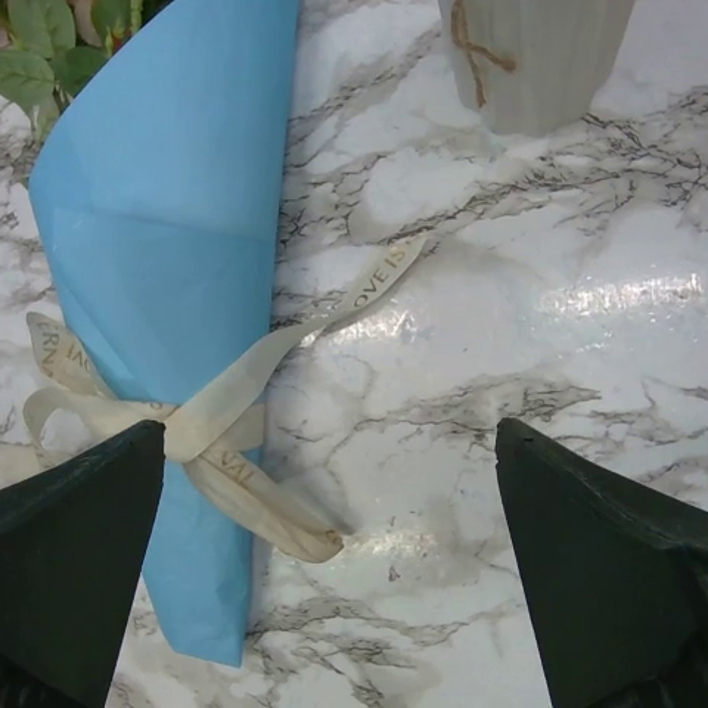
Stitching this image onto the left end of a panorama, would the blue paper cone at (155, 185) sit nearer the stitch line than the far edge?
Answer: no
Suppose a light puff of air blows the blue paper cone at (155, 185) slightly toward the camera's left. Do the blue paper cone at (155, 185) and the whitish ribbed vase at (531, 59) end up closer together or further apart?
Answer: further apart
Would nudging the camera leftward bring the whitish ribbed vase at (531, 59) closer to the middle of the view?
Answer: no
